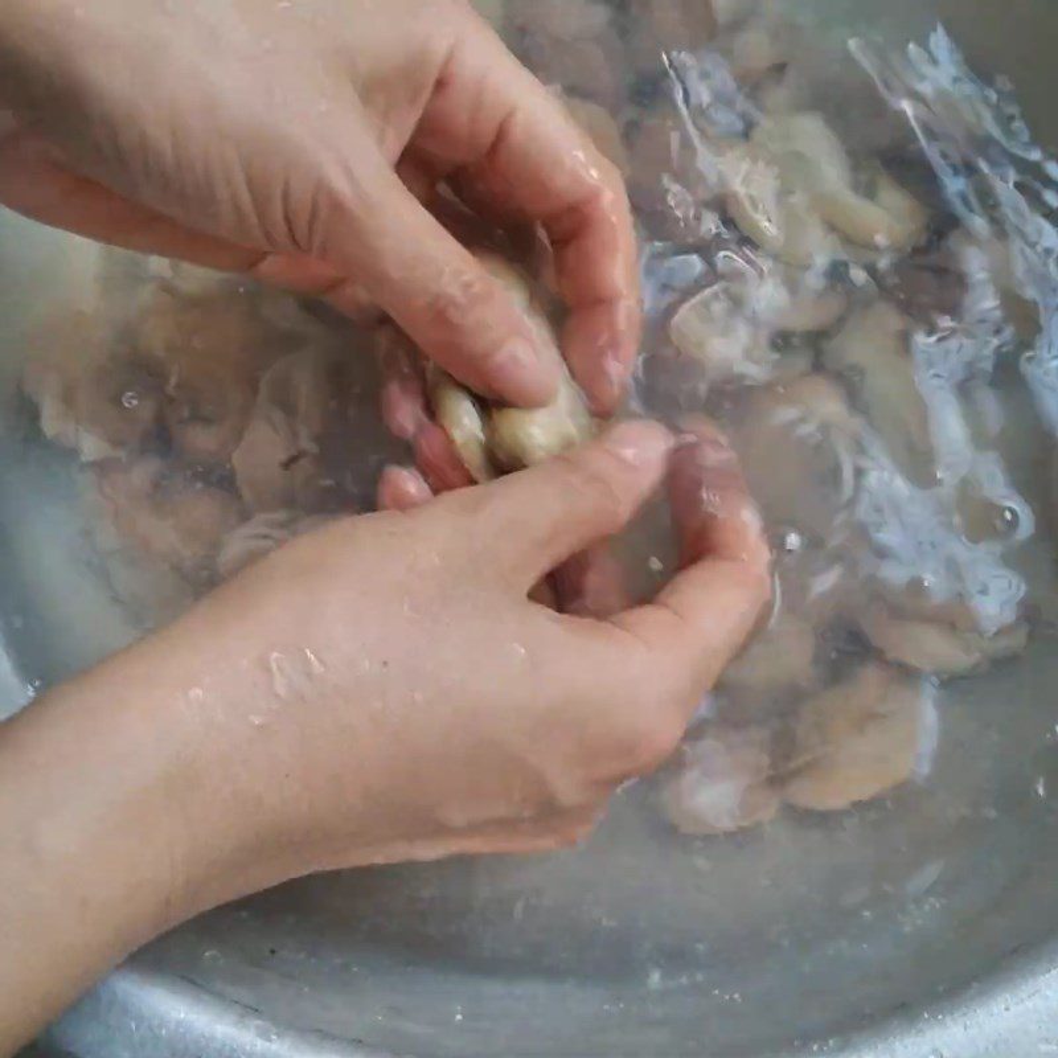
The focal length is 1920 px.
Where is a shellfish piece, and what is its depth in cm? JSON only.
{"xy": [886, 384], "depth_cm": 49.7}
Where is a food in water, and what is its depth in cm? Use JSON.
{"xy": [513, 423], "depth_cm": 45.5}
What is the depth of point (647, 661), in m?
0.425
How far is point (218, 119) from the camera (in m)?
0.417
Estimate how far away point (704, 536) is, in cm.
46.9
